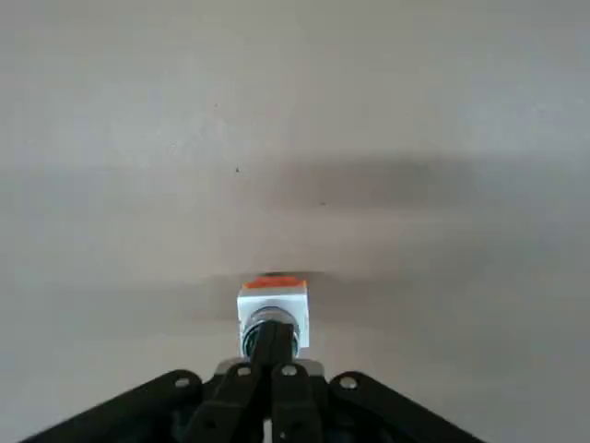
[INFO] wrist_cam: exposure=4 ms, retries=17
Input: Say how far the surface at 457,258 is from the point at 296,304. Roughly is fine.
Output: Roughly 11 cm
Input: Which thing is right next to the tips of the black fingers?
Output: A small white, boxy object with a silver ring is next to the fingertips.
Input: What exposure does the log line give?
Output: The log line gives an exposure of 4 ms.
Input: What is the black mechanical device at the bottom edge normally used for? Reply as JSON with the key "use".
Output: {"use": "grasping and holding objects"}
Input: Need depth of the surface at 199,266 from the camera. Roughly is fine.
Output: Roughly 23 cm
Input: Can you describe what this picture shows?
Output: A black gripper reaches in from the bottom of the view toward a small white, boxy object with an orange face and a silver ring, against a plain pale grey surface.
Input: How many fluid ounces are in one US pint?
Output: There are 16 US fluid ounces in one US pint.
Input: How far off is the point at 296,304 from whoever took this picture? Roughly is fine.
Output: Roughly 18 cm
Input: What's the distance to the surface at 148,414 from the camera position? Roughly is fine.
Output: Roughly 9 cm
